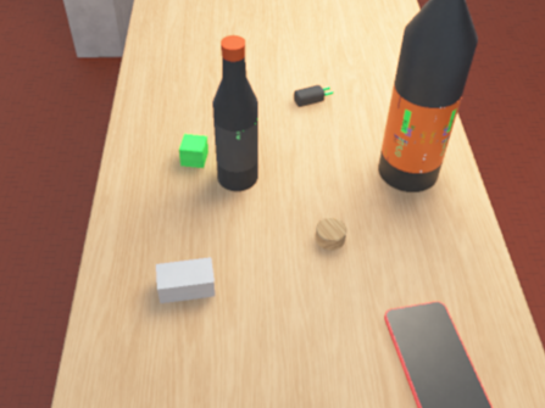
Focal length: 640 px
Input: closer one? the surface at (54, 88) / the cylinder seen at (331, 234)
Output: cylinder seen at (331, 234)
Input: closer one? the block seen at (185, 280) / the surface at (21, 213)
Output: block seen at (185, 280)
Input: closer one? the surface at (416, 39) / the surface at (480, 154)
Output: surface at (416, 39)
